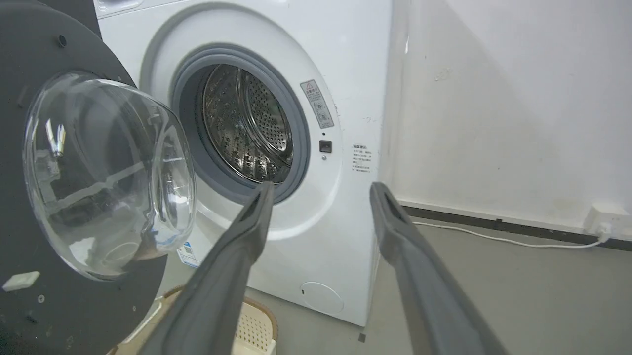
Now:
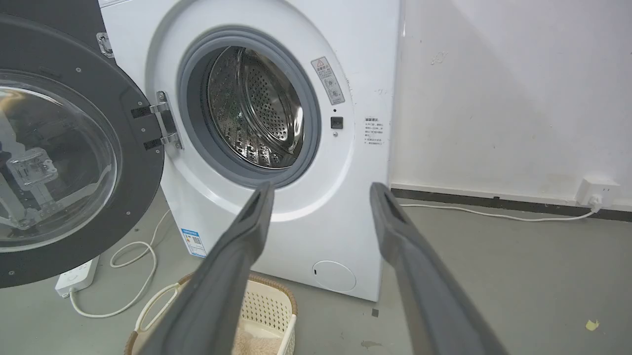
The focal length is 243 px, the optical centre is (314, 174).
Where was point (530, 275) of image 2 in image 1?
[528, 306]
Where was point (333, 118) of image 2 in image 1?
[321, 142]
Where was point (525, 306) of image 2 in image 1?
[520, 341]
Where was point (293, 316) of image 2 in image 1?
[272, 342]
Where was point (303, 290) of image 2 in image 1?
[290, 310]
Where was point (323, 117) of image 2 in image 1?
[312, 140]
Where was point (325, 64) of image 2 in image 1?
[314, 87]
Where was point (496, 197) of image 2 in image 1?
[499, 219]
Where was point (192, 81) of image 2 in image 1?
[185, 94]
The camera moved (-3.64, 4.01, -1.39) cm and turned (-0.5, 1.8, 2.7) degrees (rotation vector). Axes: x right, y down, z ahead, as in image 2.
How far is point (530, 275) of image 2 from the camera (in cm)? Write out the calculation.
Match in image 1: (528, 306)
Lens distortion: too large to triangulate
Estimated depth: about 65.7 cm
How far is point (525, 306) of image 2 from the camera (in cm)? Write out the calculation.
Match in image 1: (520, 341)
Lens distortion: too large to triangulate
Estimated depth: about 58.3 cm
